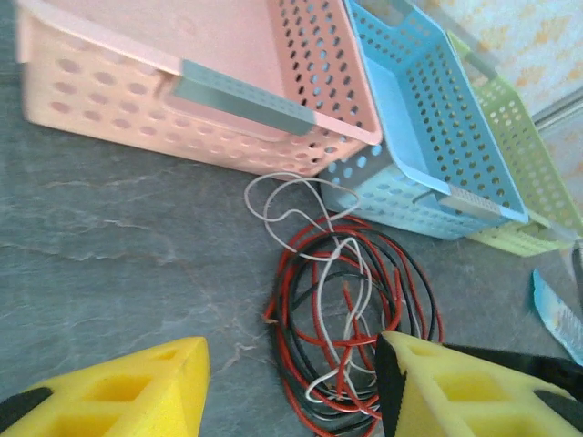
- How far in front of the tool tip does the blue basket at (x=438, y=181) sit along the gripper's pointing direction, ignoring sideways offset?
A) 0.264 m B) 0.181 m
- B)
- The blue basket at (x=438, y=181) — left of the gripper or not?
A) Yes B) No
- B)
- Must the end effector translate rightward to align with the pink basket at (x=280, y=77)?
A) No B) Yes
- A)
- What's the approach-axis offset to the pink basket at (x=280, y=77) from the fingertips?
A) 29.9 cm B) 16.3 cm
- A)
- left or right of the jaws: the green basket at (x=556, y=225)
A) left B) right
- B)
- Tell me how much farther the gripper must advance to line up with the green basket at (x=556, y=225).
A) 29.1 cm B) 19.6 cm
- A)
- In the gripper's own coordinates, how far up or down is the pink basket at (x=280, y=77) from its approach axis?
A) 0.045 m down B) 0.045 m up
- B)
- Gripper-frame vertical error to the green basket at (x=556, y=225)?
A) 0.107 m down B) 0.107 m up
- A)
